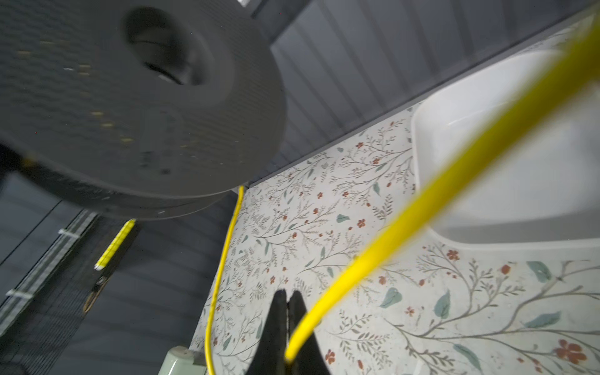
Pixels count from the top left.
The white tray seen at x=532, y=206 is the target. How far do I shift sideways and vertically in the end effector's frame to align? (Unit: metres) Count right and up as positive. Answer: (0.276, -0.041)
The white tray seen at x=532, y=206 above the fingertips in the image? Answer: yes
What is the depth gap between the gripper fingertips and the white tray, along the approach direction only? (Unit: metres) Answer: 0.135
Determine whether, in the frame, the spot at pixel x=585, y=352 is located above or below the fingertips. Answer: below
